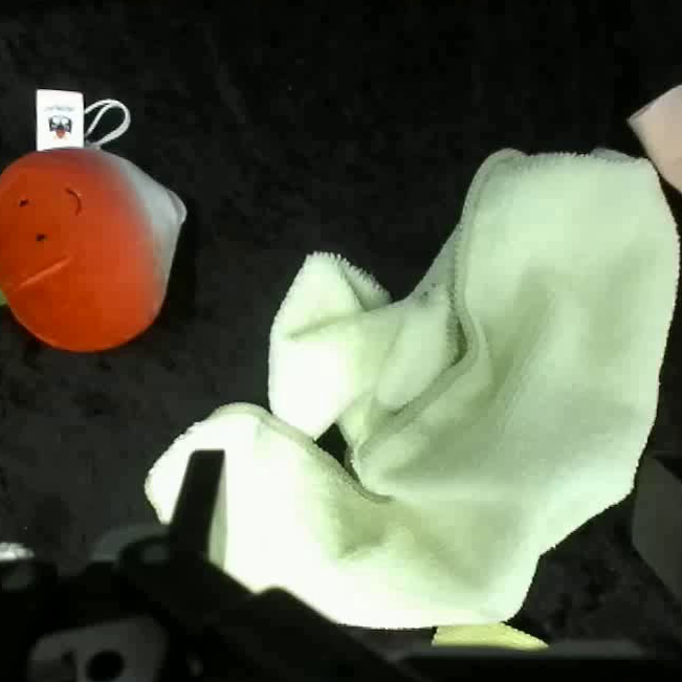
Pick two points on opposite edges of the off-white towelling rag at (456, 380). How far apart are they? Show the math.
Actual size ≈ 14.6 cm
Opposite edges: (302, 266), (617, 500)
Size in the image = sqrt((617 - 302)^2 + (500 - 266)^2) = 392 px
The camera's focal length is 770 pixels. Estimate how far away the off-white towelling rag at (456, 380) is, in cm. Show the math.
Distance from the camera = focal length * actual size / size in the image = 770 * 14.6 / 392 = 28.7 cm
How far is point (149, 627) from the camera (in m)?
0.11
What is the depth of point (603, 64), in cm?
30.6
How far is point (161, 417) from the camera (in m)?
0.36
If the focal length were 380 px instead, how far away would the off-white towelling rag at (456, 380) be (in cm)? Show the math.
Distance from the camera = focal length * actual size / size in the image = 380 * 14.6 / 392 = 14.2 cm
